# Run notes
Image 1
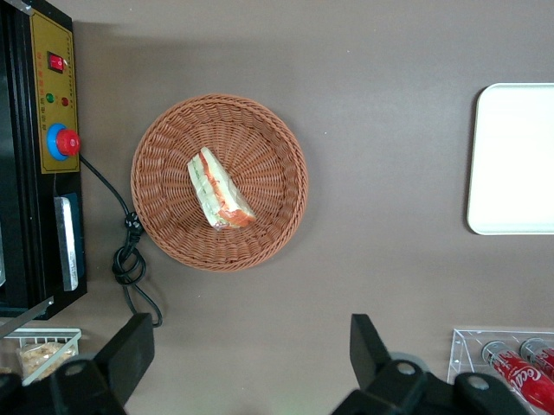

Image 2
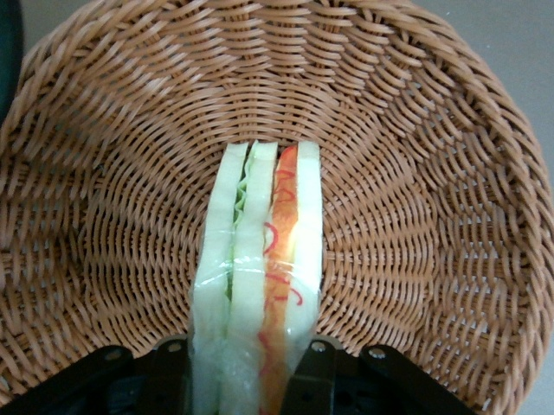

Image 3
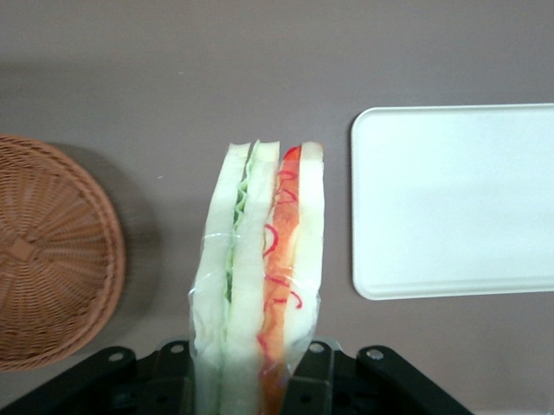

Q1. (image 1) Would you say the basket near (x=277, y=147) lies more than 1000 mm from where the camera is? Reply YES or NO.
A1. NO.

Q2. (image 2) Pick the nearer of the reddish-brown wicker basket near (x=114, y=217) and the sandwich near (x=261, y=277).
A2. The sandwich.

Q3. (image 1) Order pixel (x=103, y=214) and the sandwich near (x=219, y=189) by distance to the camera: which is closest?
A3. The sandwich near (x=219, y=189).

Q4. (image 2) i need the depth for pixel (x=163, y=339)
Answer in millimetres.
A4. 121 mm.

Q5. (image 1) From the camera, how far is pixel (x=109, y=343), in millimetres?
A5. 121 mm.

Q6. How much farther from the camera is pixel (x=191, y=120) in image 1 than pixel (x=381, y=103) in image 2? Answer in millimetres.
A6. 371 mm.

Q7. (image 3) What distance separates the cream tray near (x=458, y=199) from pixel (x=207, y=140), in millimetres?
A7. 361 mm.

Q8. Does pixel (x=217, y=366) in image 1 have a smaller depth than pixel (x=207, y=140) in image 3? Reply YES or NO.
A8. NO.

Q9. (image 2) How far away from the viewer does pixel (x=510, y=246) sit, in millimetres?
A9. 171 mm.

